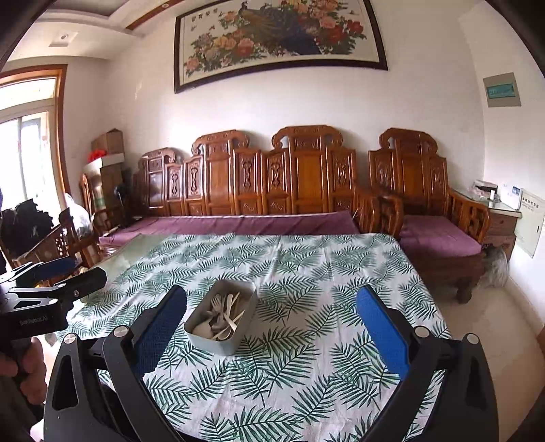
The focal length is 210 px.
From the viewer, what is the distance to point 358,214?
1.25m

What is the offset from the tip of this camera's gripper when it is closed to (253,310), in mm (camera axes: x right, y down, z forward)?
(-46, 168, 373)

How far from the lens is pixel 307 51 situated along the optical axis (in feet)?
3.73

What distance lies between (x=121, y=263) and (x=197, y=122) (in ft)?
4.32

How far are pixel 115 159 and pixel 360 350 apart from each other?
7.767 feet

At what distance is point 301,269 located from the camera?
2.186ft

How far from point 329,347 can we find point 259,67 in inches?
68.68

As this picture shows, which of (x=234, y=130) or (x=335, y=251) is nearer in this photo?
(x=335, y=251)

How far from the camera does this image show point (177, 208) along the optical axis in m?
1.73

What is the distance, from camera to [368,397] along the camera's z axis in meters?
0.25

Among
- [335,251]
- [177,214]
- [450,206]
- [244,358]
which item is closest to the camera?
[244,358]

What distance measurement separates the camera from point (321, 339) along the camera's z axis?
0.40 meters

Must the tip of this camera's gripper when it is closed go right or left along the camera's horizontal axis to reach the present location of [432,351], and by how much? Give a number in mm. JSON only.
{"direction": "right", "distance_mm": 61}

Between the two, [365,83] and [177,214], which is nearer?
[365,83]

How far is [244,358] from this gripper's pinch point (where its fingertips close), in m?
0.34

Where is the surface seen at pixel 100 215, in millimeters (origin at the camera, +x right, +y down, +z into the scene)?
(-1546, -126, 1432)

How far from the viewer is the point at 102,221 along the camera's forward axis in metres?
1.45

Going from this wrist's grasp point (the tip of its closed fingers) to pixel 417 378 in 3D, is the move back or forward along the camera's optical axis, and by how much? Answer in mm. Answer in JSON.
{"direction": "back", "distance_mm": 86}

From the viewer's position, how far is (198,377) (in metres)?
0.32

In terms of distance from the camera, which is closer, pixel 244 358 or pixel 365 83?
pixel 244 358

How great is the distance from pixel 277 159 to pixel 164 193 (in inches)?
42.67

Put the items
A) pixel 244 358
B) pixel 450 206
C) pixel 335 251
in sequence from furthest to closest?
1. pixel 450 206
2. pixel 335 251
3. pixel 244 358

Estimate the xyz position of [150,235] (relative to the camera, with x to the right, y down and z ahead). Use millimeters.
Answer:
(-686, 33, 1049)

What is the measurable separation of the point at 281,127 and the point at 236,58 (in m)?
0.73

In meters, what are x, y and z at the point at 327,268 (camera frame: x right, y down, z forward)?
(0.182, 0.125, 0.659)

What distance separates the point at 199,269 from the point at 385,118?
1.55 meters

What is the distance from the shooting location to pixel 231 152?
153.7 centimetres
